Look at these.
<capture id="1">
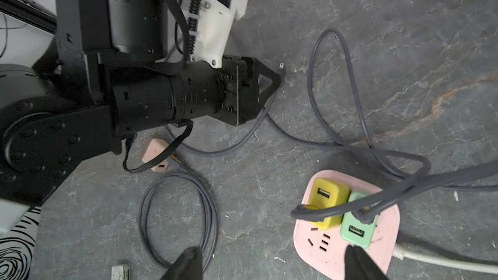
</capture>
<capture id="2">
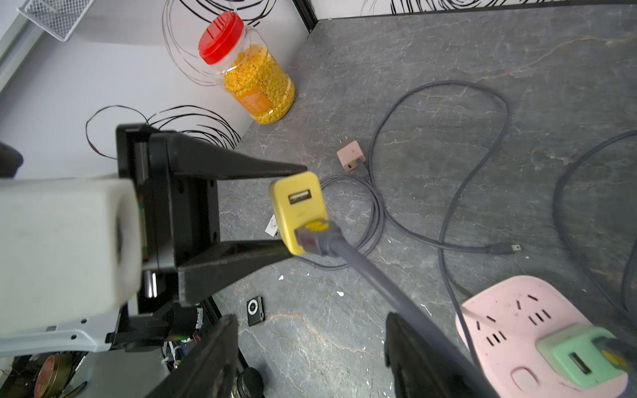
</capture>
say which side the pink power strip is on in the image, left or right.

Right.

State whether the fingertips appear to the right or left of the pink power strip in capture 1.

Left.

